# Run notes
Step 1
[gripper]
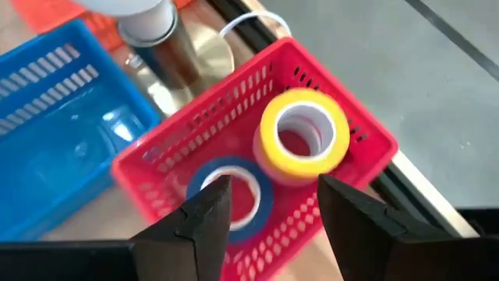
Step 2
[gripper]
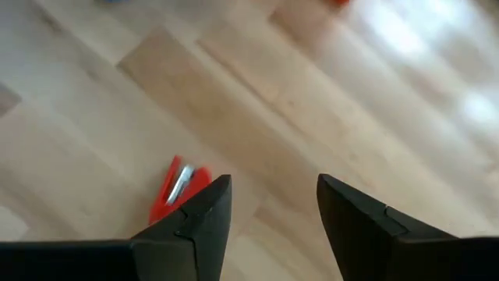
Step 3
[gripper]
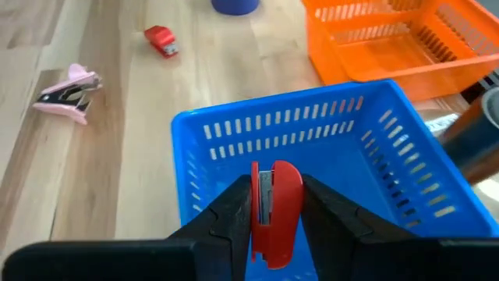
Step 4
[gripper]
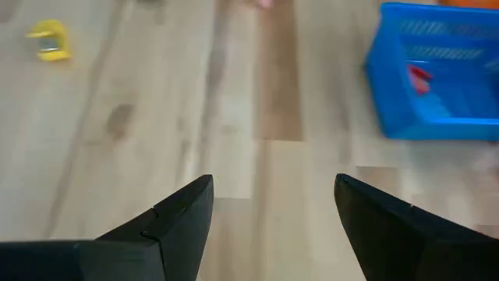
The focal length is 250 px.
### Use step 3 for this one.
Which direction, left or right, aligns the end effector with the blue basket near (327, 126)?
Right.

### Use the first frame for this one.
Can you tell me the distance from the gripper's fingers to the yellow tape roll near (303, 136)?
10.9 cm.

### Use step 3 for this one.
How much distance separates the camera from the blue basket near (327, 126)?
19.6 cm.

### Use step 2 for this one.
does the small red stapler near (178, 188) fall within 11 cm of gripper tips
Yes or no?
Yes.

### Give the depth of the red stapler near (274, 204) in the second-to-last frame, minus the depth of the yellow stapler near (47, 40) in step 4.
-11.5 cm.

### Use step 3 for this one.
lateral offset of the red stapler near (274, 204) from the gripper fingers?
Left by 0.3 cm.

